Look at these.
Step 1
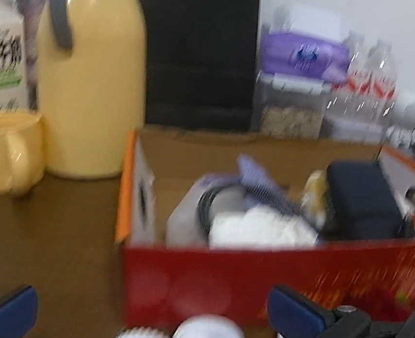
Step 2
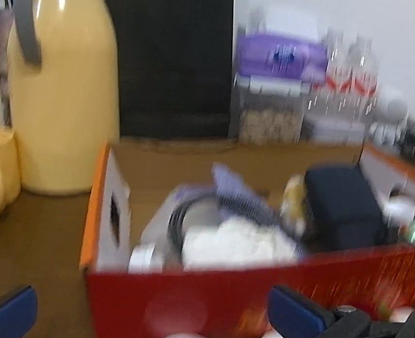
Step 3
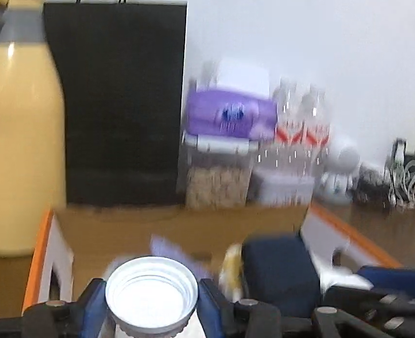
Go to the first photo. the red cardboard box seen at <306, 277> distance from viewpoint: 0.210 m
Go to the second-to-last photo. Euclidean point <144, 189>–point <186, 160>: 0.058 m
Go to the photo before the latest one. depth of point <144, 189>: 0.405 m
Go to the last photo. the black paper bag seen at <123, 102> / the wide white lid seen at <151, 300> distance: 0.425 m
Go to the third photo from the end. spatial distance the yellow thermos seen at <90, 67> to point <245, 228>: 0.257 m
